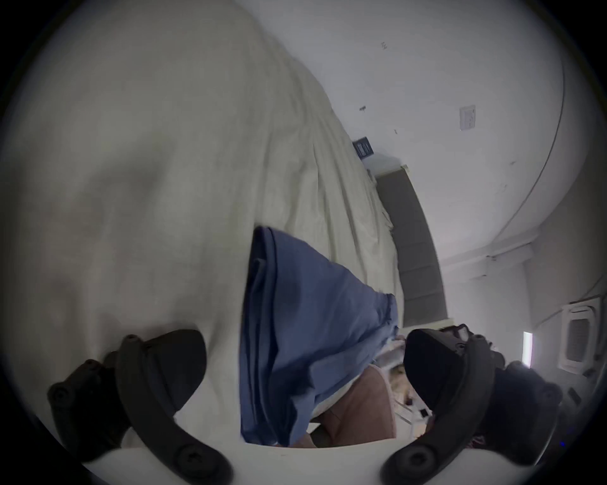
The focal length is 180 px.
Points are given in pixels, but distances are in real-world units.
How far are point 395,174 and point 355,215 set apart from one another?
41.65 inches

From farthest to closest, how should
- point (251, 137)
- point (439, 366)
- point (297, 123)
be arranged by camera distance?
point (297, 123)
point (251, 137)
point (439, 366)

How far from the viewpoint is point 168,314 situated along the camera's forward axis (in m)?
0.070

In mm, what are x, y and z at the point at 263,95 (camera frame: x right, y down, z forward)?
(-55, -204, 189)

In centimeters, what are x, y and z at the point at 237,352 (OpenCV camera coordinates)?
(-4.3, 7.1, 9.8)

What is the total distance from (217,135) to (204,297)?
123 millimetres

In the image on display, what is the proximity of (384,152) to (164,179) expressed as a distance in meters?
1.443

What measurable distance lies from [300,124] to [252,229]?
0.785ft

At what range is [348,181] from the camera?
48.4 centimetres

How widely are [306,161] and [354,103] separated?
3.144 ft

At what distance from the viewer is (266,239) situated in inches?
5.32

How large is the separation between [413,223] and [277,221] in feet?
3.710

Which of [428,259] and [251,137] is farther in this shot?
[428,259]

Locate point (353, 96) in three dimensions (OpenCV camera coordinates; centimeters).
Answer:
(28.5, -84.8, 78.7)

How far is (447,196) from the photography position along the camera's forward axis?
158.7cm

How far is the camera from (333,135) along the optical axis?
501mm

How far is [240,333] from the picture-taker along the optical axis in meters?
0.106

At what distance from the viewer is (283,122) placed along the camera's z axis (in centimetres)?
21.9

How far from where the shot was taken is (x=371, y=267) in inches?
20.65

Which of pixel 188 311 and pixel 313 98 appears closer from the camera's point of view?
pixel 188 311

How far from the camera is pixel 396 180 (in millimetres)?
1191

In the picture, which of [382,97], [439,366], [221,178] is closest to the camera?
[439,366]

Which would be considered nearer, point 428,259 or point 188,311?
point 188,311
